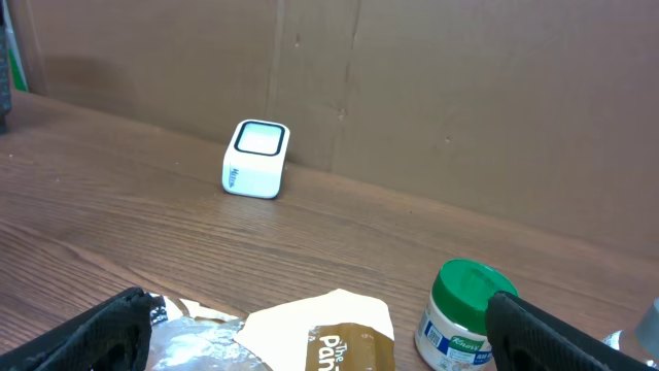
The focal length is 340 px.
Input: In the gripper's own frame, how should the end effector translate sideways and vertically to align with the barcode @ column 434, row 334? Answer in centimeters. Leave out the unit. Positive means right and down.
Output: 9.0, 16.2
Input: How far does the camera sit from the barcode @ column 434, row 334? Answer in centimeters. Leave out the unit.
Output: 28.2
